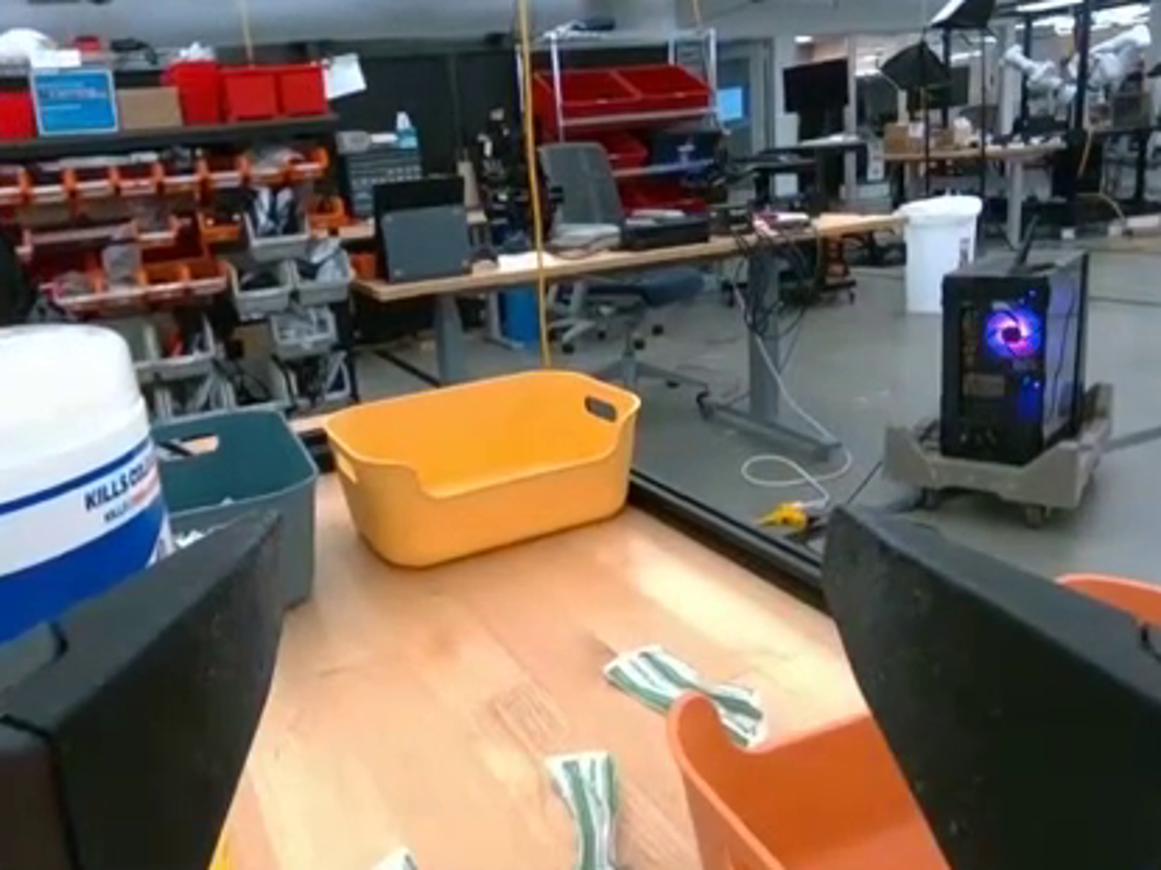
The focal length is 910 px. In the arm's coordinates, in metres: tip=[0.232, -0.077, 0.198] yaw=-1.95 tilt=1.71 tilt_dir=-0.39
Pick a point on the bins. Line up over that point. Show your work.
Bins: at (787, 798)
Going straight down, the gripper lands: below the picture
Offset right in the picture ≈ 0.080 m
Offset up in the picture ≈ 0.164 m
Picture right, in the arm's axes = (cos(yaw), sin(yaw)) = (cos(-1.95), sin(-1.95)) = (-0.370, -0.929)
Picture up, in the arm's axes = (-sin(yaw), cos(yaw)) = (0.929, -0.370)
Move = offset right × picture right + offset up × picture up = 0.080 × (-0.370, -0.929) + 0.164 × (0.929, -0.370) = (0.123, -0.135) m
New position = tip + move = (0.232, -0.077) + (0.123, -0.135) = (0.355, -0.212) m
Distance to move = √(0.123² + (-0.135)²) = 0.183 m
Lined up before moving (within 0.02 m)? 0.183 ≥ 0.02, so no
